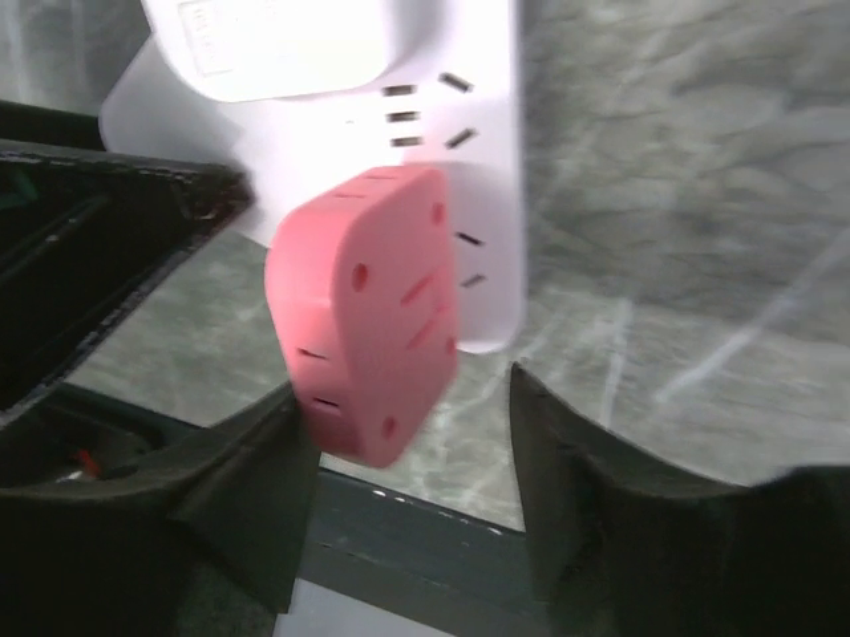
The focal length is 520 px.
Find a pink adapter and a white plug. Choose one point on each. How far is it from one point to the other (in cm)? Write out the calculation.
Pink adapter: at (361, 295), depth ≈ 10.5 cm
White plug: at (237, 49), depth ≈ 11.1 cm
Gap in the image plane ≈ 6.0 cm
Depth gap = 11.1 - 10.5 = 0.6 cm
Total distance = sqrt(gap in the image plane^2 + depth gap^2) = sqrt(6.0^2 + 0.6^2) = 6.0 cm
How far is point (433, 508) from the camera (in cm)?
27.4
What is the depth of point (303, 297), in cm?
9.9
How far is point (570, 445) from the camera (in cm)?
8.9
